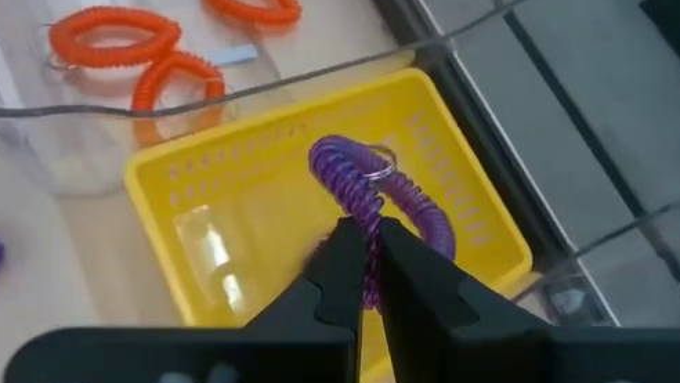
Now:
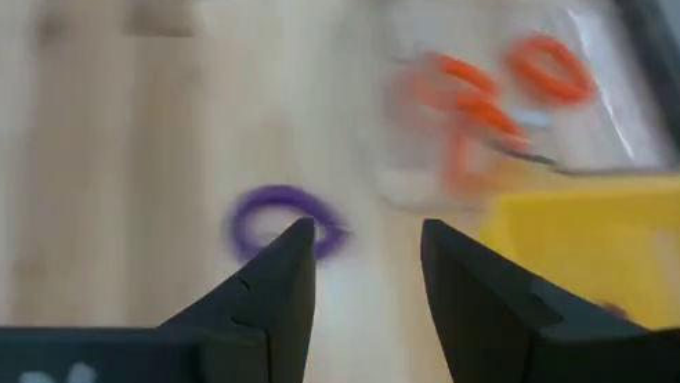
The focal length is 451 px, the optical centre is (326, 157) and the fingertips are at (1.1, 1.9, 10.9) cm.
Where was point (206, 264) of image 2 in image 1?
out of view
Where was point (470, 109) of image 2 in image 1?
[152, 59]
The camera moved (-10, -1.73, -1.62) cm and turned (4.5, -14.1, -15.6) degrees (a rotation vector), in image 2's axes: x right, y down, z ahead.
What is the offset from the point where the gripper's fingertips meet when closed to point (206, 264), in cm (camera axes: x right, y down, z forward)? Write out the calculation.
In image 1: out of view, so can't triangulate
Depth by eye ~ 20.2 cm
Right of the camera = (x - centre x) * depth / focal length = (206 - 326) * 20.2 / 451 = -5.4 cm
Down from the camera = (y - centre y) * depth / focal length = (264 - 157) * 20.2 / 451 = 4.8 cm
From the fingertips = (right, down, depth) - fingertips = (-5.4, 4.8, 20.2) - (1.1, 1.9, 10.9) = (-6.5, 2.9, 9.3) cm
Would closing now pinch that exact spot? no
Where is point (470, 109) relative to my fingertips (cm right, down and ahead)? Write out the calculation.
In image 1: (152, 59)
Lens distortion: small
With the camera's turn undone = (152, 59) rotated by (-4.5, 14.1, 15.6) degrees = (296, 74)
Shift in x = 296 - 470 = -174 px
Pixels from centre = 296 - 326 = -30 px
Depth = (focal length * move right - pixels from centre * move ahead) / shift = (451 * (-10) - (-30) * (-1.62)) / (-174) = (-4510 - 48.6) / (-174) = -4558.6 / (-174) = 26.2 cm
Right of the camera = (x - centre x) * depth / focal length = (470 - 326) * 26.2 / 451 = 8.4 cm
Down from the camera = (y - centre y) * depth / focal length = (109 - 157) * 26.2 / 451 = -2.8 cm
From the fingertips = (right, down, depth) - fingertips = (8.4, -2.8, 26.2) - (1.1, 1.9, 10.9) = (7.3, -4.7, 15.3) cm
Would closing now pinch that exact spot? no
